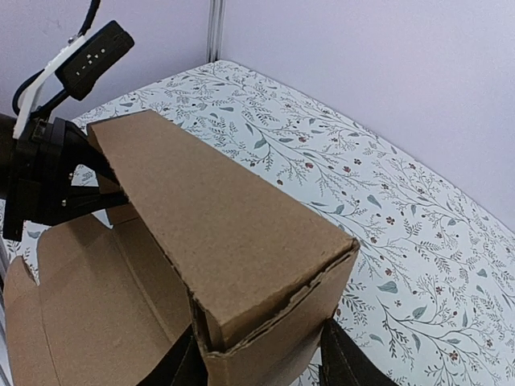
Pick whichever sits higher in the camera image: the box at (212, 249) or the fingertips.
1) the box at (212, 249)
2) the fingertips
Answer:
1) the box at (212, 249)
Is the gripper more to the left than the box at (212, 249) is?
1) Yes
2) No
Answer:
2) No
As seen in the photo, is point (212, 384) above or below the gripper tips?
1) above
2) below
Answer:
2) below
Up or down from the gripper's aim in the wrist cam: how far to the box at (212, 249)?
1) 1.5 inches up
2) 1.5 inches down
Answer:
1) 1.5 inches up
